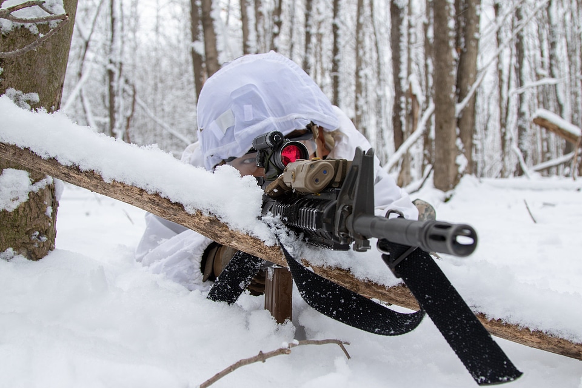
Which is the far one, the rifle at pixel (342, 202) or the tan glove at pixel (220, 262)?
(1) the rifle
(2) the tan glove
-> 2
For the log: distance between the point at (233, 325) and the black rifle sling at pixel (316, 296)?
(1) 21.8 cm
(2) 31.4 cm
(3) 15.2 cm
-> 3
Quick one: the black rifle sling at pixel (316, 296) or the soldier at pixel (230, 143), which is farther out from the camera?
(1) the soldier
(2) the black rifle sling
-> 1
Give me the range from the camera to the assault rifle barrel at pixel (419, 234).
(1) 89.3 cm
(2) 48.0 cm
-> 2
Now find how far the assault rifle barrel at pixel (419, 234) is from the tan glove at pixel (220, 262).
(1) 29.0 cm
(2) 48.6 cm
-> 2
